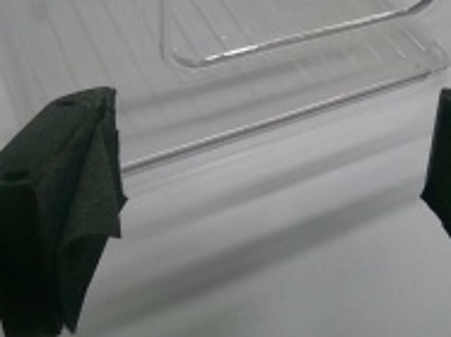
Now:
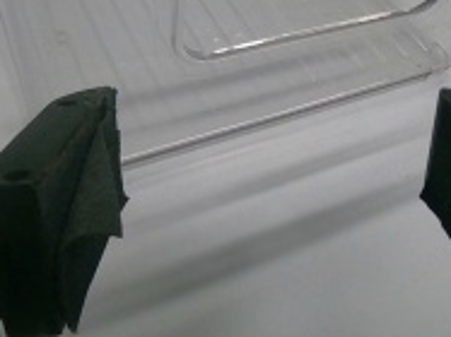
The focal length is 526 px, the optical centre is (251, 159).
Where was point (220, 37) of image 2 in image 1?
[215, 42]
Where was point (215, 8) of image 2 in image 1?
[211, 13]
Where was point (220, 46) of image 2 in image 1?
[211, 53]
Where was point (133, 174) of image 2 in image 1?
[128, 182]
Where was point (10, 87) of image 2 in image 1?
[6, 97]
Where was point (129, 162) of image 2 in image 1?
[125, 168]
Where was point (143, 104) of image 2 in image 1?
[137, 111]
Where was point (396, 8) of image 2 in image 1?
[394, 8]
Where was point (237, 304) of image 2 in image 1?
[235, 311]
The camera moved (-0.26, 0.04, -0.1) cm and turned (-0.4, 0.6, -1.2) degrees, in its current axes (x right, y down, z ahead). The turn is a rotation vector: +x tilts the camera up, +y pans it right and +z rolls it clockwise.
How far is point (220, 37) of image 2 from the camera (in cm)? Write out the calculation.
Match in image 1: (215, 42)
Lens distortion: small
Corrected for the turn = (215, 42) rotated by (0.4, -0.6, 1.2) degrees = (212, 37)
Shift in x = 212 - 220 = -8 px, too small to triangulate
Depth by eye ~ 19.2 cm
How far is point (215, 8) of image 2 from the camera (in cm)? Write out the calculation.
Match in image 1: (211, 13)
Lens distortion: small
Corrected for the turn = (211, 13) rotated by (0.4, -0.6, 1.2) degrees = (208, 8)
Shift in x = 208 - 215 = -7 px, too small to triangulate
Depth by eye ~ 20.1 cm
